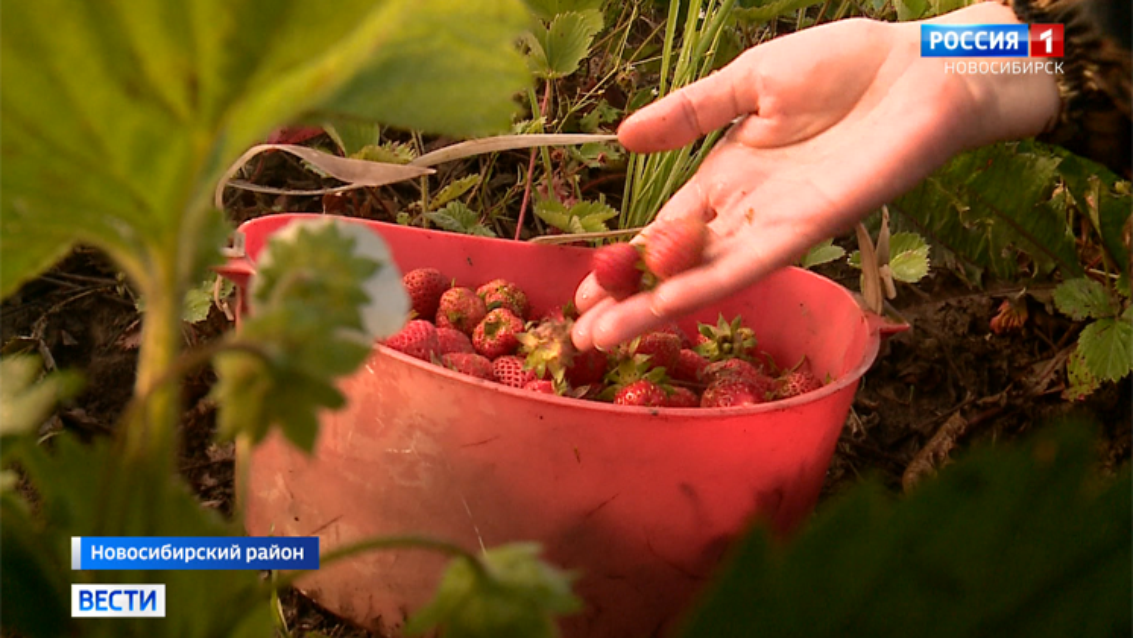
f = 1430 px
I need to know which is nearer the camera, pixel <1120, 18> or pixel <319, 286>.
Pixel <319, 286>, it seems.
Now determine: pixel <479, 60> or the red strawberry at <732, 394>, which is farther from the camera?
The more distant is the red strawberry at <732, 394>.
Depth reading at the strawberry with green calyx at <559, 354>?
49 cm from the camera.
